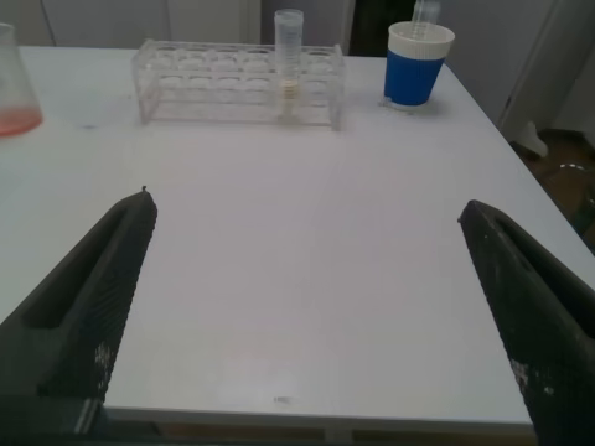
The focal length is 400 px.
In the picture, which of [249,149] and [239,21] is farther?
[239,21]

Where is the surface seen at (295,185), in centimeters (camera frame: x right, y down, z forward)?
(-0.2, -3.7, 39.6)

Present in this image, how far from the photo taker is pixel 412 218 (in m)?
0.369

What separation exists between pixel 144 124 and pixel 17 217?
184 millimetres

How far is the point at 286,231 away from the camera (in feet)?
1.143

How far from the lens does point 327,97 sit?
1.570 ft

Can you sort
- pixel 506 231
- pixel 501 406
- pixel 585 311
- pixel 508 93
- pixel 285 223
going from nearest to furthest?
pixel 585 311 < pixel 506 231 < pixel 501 406 < pixel 285 223 < pixel 508 93

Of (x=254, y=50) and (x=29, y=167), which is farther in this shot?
(x=254, y=50)

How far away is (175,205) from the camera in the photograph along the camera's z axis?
365 millimetres

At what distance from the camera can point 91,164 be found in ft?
1.328

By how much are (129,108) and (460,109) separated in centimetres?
42.7

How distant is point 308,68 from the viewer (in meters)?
0.480

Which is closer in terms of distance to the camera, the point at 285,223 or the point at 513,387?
the point at 513,387

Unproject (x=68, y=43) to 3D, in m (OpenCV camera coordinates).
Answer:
(-0.784, -0.614, 1.330)

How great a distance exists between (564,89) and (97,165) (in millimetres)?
1968

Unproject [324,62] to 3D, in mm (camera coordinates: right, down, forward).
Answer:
(32, -195, 492)

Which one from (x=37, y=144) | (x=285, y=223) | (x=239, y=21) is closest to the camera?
(x=285, y=223)

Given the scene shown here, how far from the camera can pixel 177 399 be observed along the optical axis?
23.5cm

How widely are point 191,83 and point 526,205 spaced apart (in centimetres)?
36.8

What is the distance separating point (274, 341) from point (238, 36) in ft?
3.303

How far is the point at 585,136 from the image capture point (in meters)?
1.854

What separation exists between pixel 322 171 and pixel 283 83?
0.385 ft

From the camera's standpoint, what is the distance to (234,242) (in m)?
0.334
